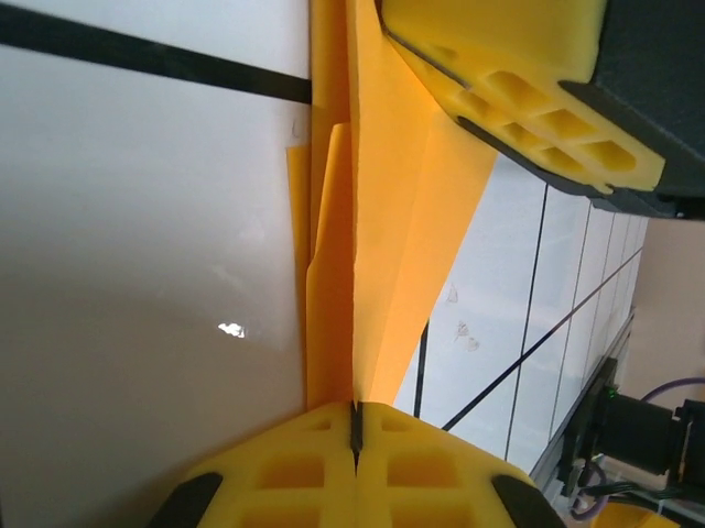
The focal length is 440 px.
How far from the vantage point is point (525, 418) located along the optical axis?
242 millimetres

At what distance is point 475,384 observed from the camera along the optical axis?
167mm

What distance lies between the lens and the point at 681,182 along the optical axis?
0.077 metres

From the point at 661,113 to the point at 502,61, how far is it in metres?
0.025

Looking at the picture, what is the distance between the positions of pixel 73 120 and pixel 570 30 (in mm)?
67

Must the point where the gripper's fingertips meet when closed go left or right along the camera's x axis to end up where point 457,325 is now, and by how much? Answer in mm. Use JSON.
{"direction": "right", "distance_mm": 34}

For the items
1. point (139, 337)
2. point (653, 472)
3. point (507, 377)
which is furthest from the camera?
point (653, 472)

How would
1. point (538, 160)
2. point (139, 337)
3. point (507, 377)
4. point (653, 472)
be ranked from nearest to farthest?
point (139, 337) → point (538, 160) → point (507, 377) → point (653, 472)

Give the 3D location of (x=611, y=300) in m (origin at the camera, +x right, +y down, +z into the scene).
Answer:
(0.264, 0.035, 0.436)

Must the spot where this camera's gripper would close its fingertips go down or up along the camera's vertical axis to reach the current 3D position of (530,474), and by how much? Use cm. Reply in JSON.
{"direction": "down", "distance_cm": 10.0}

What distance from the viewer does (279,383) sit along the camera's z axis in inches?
3.28

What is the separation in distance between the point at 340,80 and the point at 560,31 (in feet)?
0.118

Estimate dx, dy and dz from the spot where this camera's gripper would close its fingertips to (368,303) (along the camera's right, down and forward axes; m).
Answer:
(0.002, -0.026, 0.001)

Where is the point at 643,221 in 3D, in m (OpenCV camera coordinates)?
(0.358, -0.055, 0.527)

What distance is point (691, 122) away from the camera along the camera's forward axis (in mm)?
67

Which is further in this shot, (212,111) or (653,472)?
(653,472)

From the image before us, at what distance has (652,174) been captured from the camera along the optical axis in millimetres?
79

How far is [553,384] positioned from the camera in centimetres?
28.2

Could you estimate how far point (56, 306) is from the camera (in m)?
0.051

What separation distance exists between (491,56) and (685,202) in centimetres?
6.0

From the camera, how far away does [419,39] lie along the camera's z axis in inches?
3.08

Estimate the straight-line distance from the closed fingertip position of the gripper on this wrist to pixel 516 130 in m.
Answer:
0.074

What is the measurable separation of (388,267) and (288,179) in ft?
0.116

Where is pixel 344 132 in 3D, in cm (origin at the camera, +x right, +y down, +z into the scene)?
(-0.1, -2.5, 8.0)

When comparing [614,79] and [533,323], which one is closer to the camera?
[614,79]

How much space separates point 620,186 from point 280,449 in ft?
0.282
